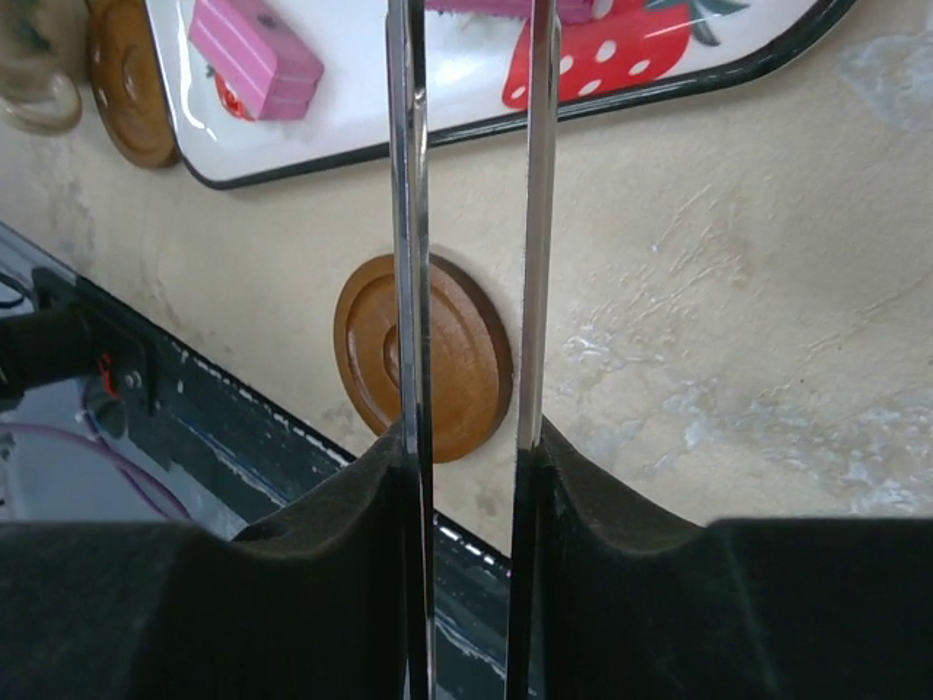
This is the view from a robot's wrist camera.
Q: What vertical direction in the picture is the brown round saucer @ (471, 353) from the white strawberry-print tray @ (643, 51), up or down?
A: down
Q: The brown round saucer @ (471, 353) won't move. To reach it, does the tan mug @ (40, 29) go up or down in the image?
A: down
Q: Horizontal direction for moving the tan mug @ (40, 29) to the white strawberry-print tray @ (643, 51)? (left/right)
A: right
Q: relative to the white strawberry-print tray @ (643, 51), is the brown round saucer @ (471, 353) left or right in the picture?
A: left
